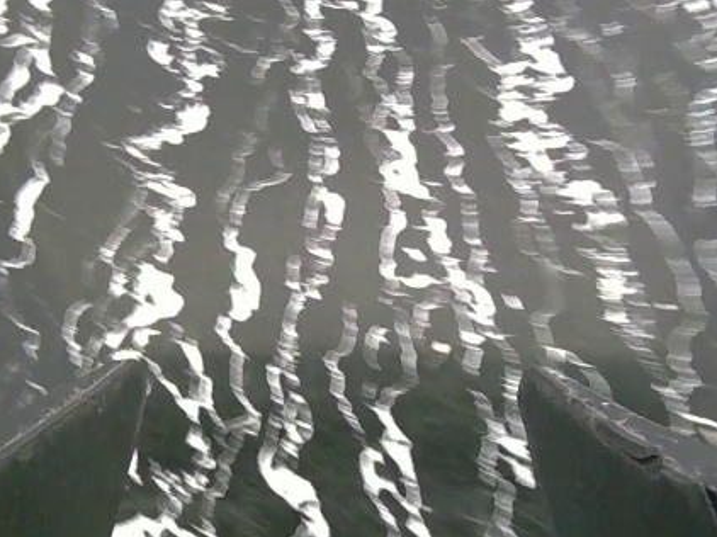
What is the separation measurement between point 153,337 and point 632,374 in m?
0.285

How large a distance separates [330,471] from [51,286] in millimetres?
199

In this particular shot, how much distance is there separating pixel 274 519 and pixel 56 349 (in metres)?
0.157

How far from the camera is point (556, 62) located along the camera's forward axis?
1.816 ft

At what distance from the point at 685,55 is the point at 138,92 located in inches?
17.78

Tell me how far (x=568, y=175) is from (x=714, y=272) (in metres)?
0.118

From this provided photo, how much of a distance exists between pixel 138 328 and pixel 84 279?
0.162 feet

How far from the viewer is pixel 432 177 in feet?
1.541

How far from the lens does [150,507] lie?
0.358 feet

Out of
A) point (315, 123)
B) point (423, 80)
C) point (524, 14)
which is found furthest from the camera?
point (524, 14)

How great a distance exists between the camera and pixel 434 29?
22.04 inches

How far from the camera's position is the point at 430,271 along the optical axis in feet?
1.394

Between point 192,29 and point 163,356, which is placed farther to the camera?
point 192,29

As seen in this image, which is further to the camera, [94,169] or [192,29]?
[192,29]

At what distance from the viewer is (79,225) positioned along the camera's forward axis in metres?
0.416

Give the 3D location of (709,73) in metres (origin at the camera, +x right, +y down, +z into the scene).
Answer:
(0.293, -0.162, 0.565)

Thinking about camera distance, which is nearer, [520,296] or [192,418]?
[192,418]

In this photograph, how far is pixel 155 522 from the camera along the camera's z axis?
11.1 centimetres

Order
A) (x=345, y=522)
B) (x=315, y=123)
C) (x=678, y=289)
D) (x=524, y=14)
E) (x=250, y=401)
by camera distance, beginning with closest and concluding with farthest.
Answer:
(x=345, y=522) < (x=250, y=401) < (x=678, y=289) < (x=315, y=123) < (x=524, y=14)

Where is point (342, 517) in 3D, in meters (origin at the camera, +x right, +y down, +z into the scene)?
(-0.008, 0.128, 0.334)

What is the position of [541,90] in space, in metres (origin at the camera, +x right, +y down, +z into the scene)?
(0.144, -0.139, 0.532)

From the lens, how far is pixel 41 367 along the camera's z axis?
1.184 feet

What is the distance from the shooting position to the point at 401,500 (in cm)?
34.2
